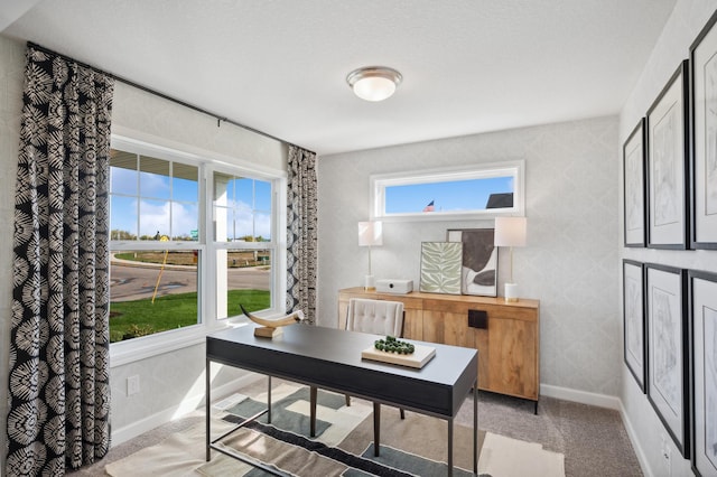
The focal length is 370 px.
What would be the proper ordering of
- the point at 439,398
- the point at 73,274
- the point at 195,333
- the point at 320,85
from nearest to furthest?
the point at 439,398 → the point at 73,274 → the point at 320,85 → the point at 195,333

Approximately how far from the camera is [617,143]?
3.13 metres

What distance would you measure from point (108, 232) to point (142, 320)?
401 cm

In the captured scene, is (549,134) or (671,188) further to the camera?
(549,134)

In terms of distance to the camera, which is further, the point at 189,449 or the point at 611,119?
the point at 611,119

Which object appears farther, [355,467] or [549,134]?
[549,134]

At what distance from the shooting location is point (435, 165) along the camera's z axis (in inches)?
155

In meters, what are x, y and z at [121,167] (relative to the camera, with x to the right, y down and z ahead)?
(-1.74, -0.52, 2.71)

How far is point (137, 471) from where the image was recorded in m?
2.18

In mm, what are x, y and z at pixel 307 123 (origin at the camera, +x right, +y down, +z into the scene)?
(-470, -1059, 3406)

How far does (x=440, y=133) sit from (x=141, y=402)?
11.2 ft

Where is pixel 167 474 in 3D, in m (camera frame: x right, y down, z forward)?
(-1.12, 1.38, 2.17)

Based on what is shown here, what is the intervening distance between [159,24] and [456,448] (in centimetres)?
304

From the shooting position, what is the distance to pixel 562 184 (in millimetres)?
3346

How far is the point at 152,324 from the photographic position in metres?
5.71

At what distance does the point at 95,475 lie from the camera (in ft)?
7.06

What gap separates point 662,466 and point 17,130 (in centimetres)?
384

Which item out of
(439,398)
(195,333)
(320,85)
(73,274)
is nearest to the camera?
(439,398)

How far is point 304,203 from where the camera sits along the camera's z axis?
423cm

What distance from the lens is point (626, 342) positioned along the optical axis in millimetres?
2707

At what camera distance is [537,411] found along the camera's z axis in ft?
9.84

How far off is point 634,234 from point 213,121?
3.32 metres

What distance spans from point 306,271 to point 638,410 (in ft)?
10.2
